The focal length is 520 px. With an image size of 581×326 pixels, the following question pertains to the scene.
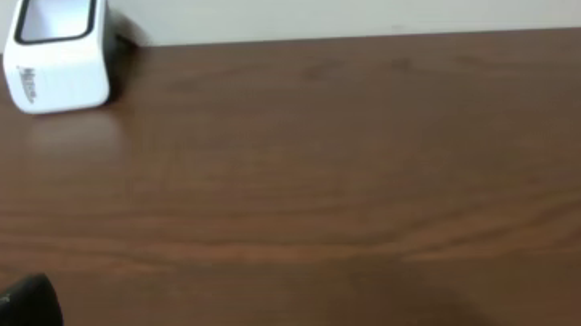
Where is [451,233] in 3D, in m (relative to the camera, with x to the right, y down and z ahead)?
(0.107, 0.046, 0.345)

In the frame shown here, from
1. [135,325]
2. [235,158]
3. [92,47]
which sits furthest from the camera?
[92,47]

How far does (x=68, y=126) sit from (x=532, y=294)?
0.40 meters

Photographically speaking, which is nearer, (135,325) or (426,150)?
(135,325)

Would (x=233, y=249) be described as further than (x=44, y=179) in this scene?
No

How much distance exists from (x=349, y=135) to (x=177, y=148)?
5.71 inches

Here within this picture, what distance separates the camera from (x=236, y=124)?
467 mm

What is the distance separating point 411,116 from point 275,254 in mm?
199

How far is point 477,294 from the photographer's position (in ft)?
1.00

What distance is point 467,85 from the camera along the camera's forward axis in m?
0.51

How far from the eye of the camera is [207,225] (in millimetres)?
364

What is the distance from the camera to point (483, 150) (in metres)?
0.42

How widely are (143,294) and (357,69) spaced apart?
32.6cm

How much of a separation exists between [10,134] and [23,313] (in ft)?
1.47

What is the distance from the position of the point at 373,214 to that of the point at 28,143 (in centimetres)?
30.6

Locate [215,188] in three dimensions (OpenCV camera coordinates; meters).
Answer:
(-0.055, 0.019, 0.396)

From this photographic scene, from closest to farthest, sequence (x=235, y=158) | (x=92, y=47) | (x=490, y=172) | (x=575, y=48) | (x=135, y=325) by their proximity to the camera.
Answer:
(x=135, y=325) < (x=490, y=172) < (x=235, y=158) < (x=92, y=47) < (x=575, y=48)

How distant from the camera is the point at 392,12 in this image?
579 mm

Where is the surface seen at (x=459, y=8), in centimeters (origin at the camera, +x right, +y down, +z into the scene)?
(19.3, -17.6, 57.4)

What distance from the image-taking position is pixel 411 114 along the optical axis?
466 mm

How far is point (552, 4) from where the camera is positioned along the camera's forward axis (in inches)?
22.31

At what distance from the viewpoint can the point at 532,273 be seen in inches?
12.38

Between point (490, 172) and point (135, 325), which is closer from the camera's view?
point (135, 325)
